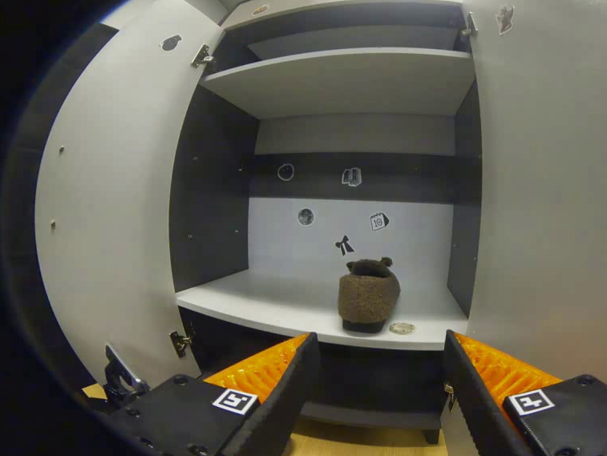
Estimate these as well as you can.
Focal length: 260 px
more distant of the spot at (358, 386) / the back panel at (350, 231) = the back panel at (350, 231)
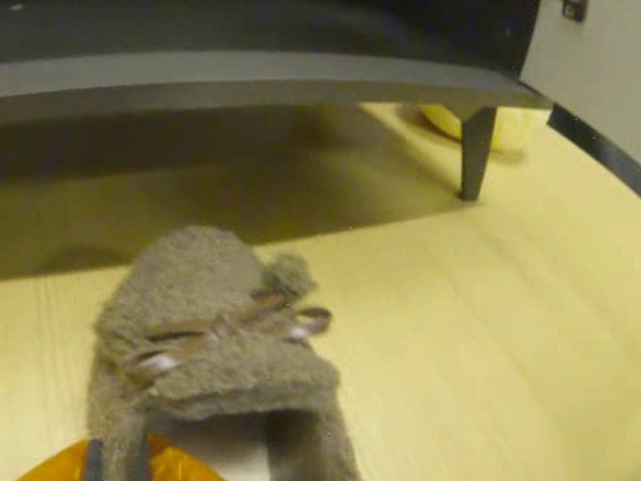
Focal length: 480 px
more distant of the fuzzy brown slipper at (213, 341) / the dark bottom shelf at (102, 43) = the dark bottom shelf
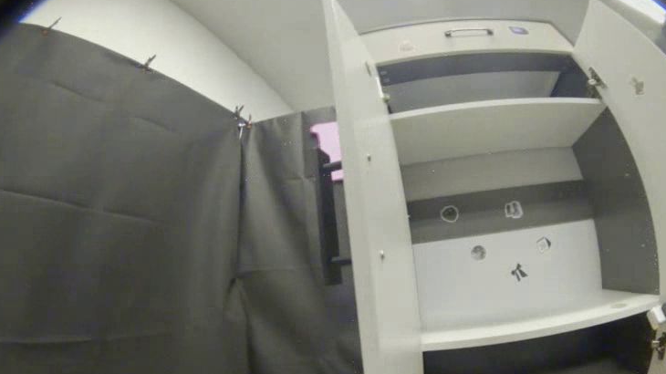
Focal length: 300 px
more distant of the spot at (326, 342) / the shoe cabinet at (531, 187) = the spot at (326, 342)
